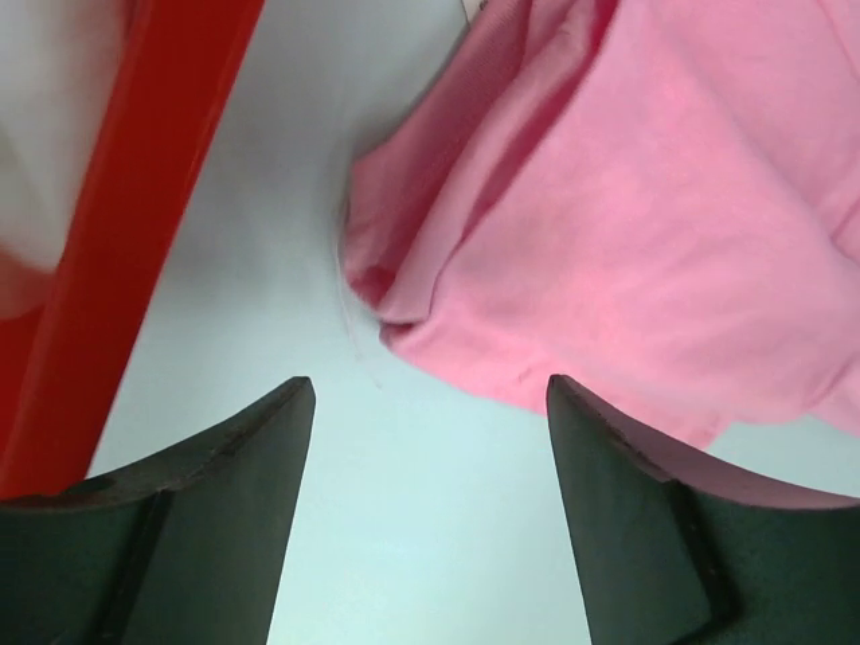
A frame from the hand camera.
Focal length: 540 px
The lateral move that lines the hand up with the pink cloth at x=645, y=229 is 7.3 cm right.
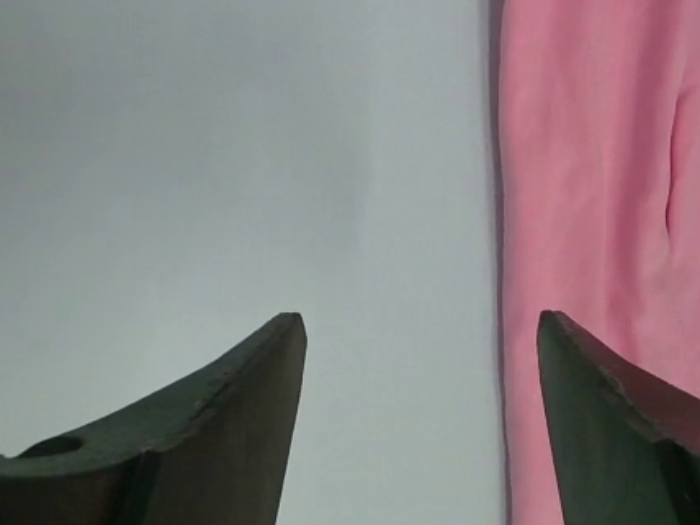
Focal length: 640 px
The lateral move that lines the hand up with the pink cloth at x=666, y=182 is 11.7 cm right.
